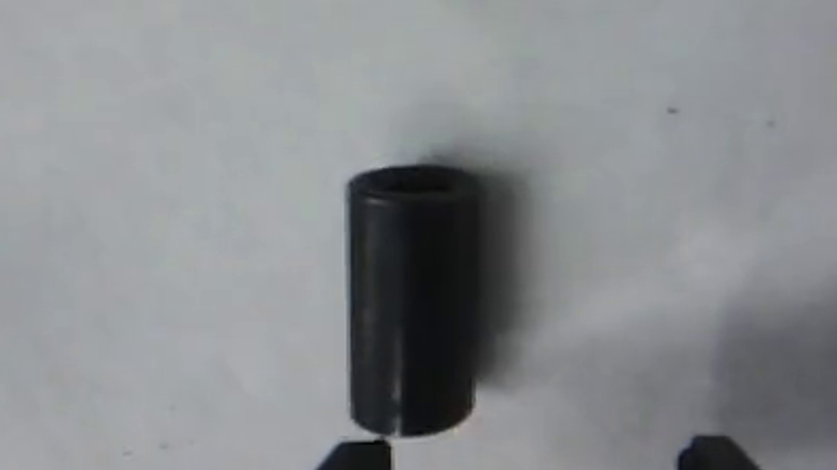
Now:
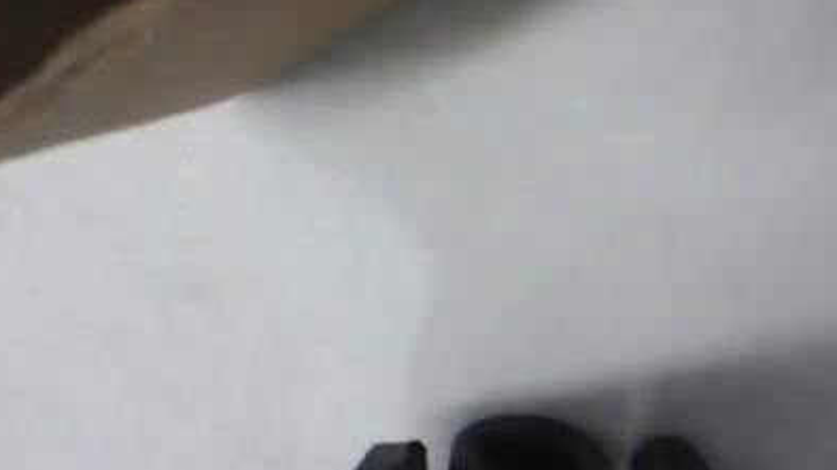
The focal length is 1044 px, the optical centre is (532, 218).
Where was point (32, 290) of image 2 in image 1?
[29, 143]
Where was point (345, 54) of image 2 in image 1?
out of view
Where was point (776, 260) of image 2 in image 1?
out of view
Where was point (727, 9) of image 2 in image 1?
out of view
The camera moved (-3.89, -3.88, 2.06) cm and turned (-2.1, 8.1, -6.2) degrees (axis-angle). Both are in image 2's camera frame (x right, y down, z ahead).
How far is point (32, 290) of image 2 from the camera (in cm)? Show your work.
In image 1: (29, 143)
Lens distortion: small
Corrected for the turn = (29, 143) rotated by (2.1, -8.1, 6.2) degrees = (-155, 29)
Shift in y = 29 - 290 = -261 px
Pixels from centre = 29 - 218 = -189 px
Depth = (focal length * move down - pixels from centre * move ahead) / shift = (1044 * (-3.88) - (-189) * 2.06) / (-261) = (-4050.72 - (-389.34)) / (-261) = -3661.38 / (-261) = 14.0 cm
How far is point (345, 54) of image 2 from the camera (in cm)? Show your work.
In image 1: out of view, so can't triangulate
Estimated depth: about 12.2 cm
